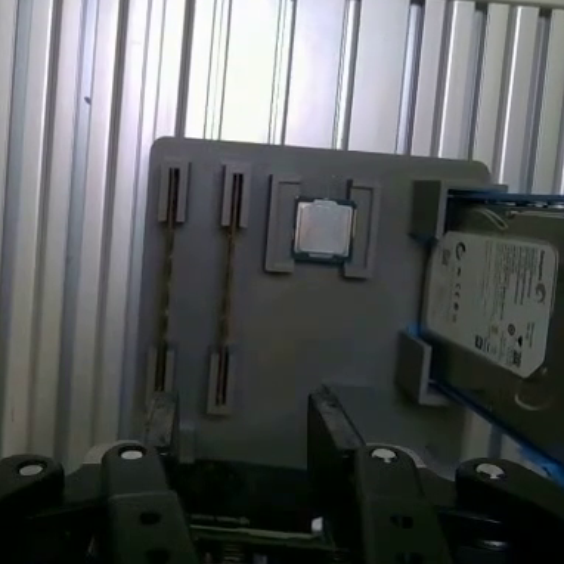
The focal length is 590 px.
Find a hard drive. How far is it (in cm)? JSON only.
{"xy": [536, 347], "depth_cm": 24.1}
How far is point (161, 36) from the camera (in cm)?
35.0
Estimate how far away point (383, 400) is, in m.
0.357
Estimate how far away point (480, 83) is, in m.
0.354
